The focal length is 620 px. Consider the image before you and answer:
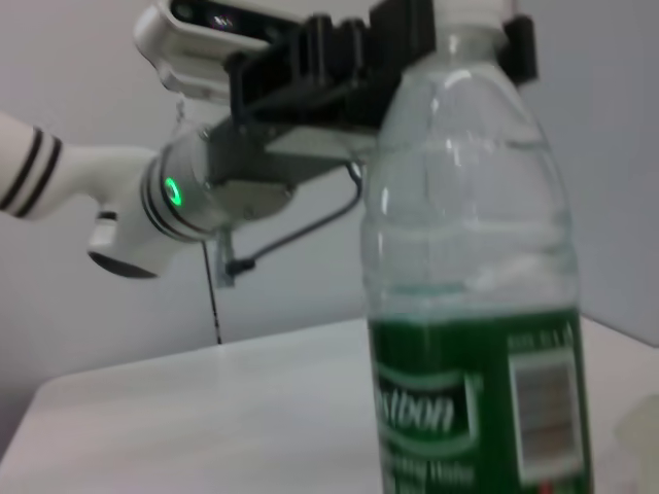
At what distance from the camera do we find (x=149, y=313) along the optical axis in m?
0.727

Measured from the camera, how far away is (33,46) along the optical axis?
0.635m

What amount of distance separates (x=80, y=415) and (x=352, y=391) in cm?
25.4

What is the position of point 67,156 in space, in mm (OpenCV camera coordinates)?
(-154, -53, 361)

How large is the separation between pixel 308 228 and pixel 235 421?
0.274 m

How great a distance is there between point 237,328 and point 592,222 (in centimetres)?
42.9

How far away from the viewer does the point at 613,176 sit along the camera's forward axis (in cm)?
64.0

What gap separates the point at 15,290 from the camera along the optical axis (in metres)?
0.675

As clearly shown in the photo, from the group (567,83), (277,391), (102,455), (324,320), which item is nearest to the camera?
(102,455)

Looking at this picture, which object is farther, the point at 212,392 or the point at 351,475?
the point at 212,392

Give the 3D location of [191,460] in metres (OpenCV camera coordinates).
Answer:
(-0.112, 0.164, 0.486)

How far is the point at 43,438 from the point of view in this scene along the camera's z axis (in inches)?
21.45

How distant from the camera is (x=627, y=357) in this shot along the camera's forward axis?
1.952 ft

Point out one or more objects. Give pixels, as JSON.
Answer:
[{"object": "bottle", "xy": [474, 298]}]

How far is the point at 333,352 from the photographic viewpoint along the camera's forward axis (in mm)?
679

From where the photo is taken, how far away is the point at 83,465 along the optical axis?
0.494m

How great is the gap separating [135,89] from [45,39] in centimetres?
9.6

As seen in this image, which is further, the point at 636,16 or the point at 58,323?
the point at 58,323
